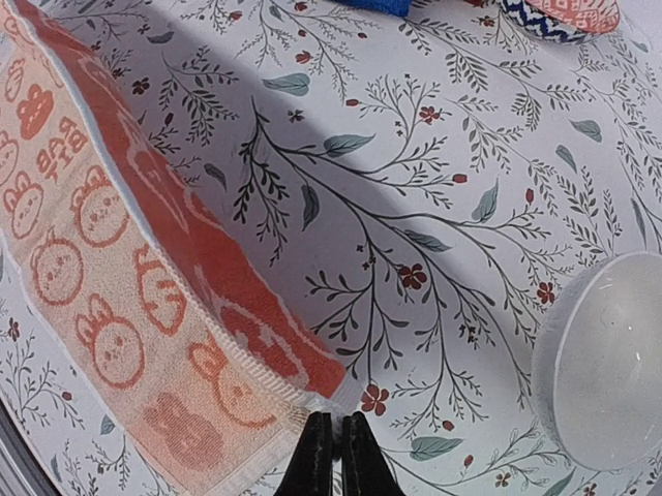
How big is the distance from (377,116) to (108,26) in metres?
0.27

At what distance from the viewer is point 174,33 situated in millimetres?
234

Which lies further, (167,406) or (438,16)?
(438,16)

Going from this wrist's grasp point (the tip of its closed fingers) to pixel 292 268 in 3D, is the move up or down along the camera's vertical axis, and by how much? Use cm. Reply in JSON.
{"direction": "up", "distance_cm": 3.9}

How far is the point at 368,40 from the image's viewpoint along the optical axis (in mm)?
224

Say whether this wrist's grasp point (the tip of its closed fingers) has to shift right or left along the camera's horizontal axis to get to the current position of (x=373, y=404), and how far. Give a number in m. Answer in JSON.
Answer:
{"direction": "right", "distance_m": 0.022}

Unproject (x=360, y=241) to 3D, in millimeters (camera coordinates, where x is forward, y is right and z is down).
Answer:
(203, 16, -3)

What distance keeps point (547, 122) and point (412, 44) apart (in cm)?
11.3

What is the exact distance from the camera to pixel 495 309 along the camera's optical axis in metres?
0.19

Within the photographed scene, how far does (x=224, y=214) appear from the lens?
0.683ft

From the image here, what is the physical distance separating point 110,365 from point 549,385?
0.26m

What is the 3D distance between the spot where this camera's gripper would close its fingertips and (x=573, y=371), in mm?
115

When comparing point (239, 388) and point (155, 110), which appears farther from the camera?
point (155, 110)

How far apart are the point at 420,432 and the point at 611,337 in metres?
0.12

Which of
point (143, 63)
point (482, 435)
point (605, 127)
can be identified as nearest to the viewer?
point (482, 435)

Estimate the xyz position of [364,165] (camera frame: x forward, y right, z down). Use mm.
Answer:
(210, 19, -49)

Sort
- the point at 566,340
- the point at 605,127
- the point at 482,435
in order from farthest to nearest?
the point at 605,127, the point at 482,435, the point at 566,340

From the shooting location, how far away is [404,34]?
0.23m

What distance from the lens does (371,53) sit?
223mm

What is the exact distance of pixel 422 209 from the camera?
20.5cm

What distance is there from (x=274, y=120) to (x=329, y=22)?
0.309ft

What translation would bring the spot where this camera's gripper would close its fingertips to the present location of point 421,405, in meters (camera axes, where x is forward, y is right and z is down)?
(0.094, 0.051, 0.041)

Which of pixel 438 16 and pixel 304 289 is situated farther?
pixel 438 16

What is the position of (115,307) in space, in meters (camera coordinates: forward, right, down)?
(0.203, -0.145, 0.041)

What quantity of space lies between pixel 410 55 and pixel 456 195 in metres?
0.11

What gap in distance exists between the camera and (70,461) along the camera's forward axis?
0.611 ft

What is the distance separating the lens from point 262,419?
0.620 feet
